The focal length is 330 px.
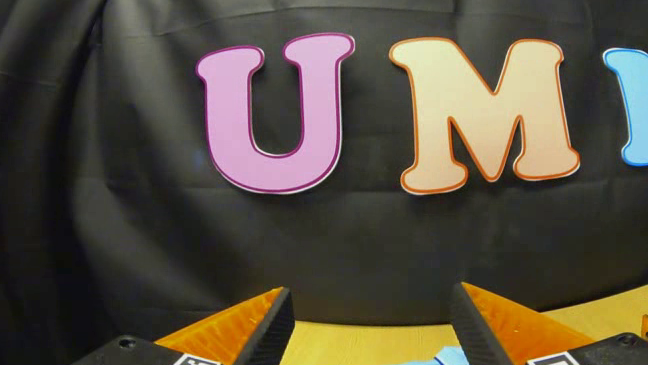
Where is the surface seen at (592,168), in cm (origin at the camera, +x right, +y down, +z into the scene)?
(46.6, -1.5, 41.6)

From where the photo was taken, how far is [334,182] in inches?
20.75

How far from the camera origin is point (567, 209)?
440 mm

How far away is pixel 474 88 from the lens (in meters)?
0.468

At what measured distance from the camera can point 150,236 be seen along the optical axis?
0.611 metres

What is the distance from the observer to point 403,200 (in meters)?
0.506

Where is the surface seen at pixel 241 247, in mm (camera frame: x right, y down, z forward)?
(-158, 140, 583)

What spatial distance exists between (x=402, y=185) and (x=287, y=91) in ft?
0.885

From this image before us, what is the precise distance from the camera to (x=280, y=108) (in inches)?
21.38

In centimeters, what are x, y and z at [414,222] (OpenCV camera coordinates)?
(14.7, 7.7, 50.8)

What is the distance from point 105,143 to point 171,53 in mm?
278

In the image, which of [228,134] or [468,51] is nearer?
[468,51]

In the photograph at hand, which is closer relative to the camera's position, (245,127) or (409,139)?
(409,139)

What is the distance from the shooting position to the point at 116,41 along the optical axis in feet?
2.014

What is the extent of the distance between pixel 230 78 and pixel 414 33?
0.351 meters

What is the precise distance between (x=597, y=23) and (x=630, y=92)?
18.4 cm

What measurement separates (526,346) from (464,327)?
0.137 feet

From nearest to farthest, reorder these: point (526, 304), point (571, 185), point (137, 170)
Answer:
point (571, 185), point (526, 304), point (137, 170)

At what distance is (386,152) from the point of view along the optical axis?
1.658ft

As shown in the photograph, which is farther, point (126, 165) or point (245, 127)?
point (126, 165)

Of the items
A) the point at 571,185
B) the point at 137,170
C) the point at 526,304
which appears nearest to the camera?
the point at 571,185

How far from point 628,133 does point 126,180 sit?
3.374ft

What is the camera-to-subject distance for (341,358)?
0.462 meters
